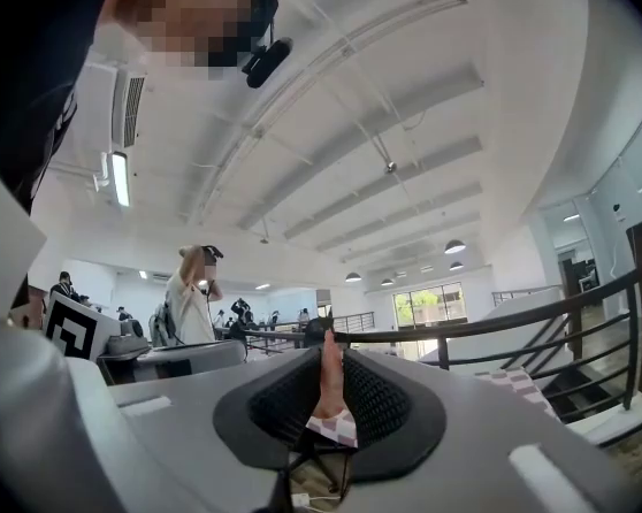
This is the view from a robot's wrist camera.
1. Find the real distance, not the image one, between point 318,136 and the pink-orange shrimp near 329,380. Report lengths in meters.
2.924 meters
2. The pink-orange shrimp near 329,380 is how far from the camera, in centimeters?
9.6 centimeters
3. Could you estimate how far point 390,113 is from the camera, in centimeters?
191.6 centimeters
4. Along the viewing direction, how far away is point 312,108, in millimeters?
1895 millimeters
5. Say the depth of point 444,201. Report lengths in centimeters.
373.0 centimeters
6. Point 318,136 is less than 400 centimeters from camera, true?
yep
